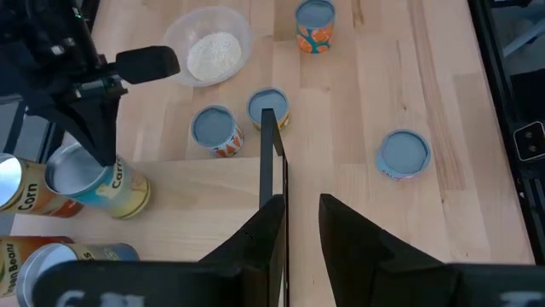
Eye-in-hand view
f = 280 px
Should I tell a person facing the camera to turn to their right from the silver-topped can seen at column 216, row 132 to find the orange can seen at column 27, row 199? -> Yes
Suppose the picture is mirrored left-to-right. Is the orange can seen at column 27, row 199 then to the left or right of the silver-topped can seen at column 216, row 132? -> Right
